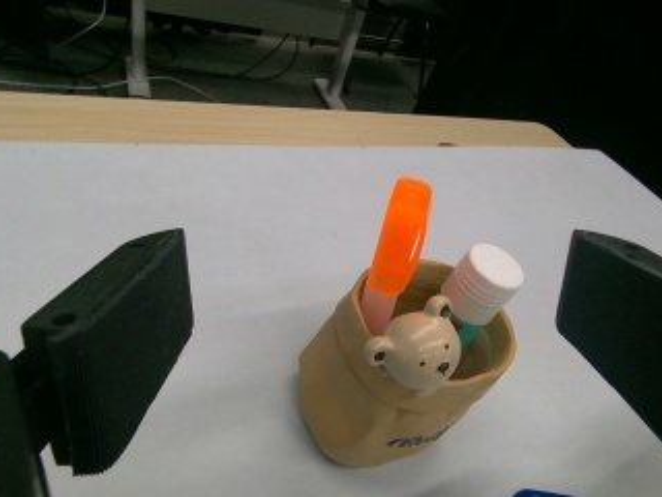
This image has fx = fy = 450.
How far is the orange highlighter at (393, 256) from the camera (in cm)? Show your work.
True size ≈ 1.5 cm
Edge pixels: (376, 251), (416, 263)
Size in the image = sqrt((416 - 376)^2 + (263 - 251)^2) = 42 px
Distance = focal length * true size / size in the image = 450 * 1.5 / 42 = 16.1 cm
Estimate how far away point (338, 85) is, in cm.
177.0
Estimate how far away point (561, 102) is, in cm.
111.2
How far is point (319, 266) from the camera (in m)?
0.304
